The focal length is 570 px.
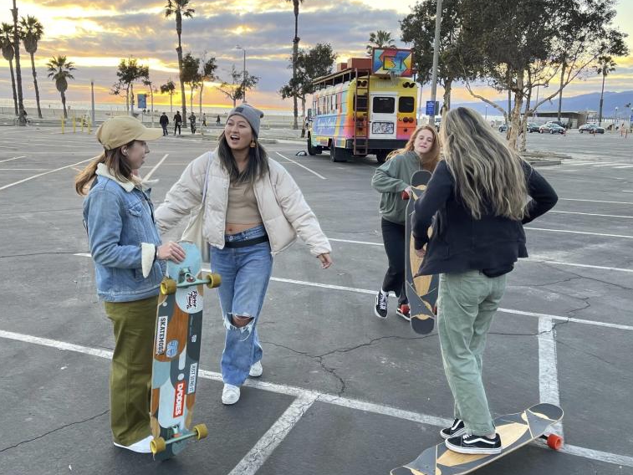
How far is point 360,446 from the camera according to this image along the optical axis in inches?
131

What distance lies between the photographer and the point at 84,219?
2.99 m

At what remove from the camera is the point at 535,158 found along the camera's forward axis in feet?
86.5

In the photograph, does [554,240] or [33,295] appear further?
[554,240]

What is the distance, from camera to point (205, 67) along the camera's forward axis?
64.1 meters

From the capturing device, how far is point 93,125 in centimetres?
5968

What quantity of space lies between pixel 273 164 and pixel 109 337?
2169mm

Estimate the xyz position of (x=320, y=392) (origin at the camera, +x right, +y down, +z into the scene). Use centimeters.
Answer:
(3, 107, 397)

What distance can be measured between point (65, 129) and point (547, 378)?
5303cm

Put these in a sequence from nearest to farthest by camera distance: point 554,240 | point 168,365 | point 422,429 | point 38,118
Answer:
point 168,365 < point 422,429 < point 554,240 < point 38,118

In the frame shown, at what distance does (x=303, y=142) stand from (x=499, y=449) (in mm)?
38209

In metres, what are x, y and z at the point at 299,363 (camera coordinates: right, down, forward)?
(-0.13, 0.97, 4.42)

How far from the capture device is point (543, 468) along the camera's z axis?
319cm

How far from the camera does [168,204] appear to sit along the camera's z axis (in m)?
3.66

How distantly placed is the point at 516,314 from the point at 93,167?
169 inches

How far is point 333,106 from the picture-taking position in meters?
23.2

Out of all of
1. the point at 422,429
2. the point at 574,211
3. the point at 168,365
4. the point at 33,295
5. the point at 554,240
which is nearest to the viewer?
the point at 168,365

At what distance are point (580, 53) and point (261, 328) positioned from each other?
25.9m

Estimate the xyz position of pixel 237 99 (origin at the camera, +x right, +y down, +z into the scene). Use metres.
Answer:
(-10.32, -17.97, 73.04)

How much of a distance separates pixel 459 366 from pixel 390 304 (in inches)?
111

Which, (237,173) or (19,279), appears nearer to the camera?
(237,173)

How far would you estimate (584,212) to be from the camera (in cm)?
1212

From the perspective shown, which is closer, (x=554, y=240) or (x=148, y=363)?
(x=148, y=363)
